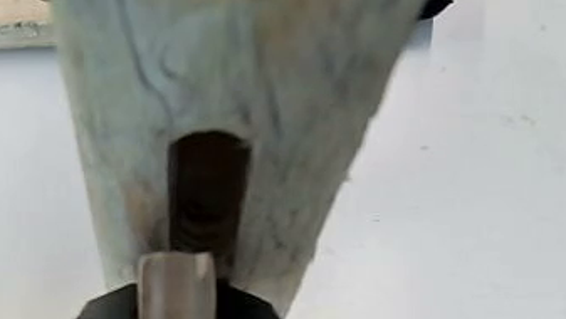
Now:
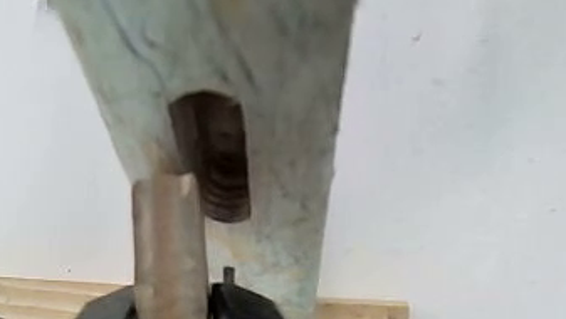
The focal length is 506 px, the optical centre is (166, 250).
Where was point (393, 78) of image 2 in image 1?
hidden
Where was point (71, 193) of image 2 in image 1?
out of view
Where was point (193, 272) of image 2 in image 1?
moved
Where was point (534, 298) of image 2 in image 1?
out of view
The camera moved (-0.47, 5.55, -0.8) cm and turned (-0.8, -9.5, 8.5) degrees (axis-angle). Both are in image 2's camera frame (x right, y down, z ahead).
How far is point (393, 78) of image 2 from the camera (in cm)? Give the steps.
Same point in image 1: hidden, so can't triangulate
Depth ≈ 20.8 cm
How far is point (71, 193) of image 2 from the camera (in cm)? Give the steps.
Same point in image 1: out of view, so can't triangulate
Depth ≈ 24.9 cm
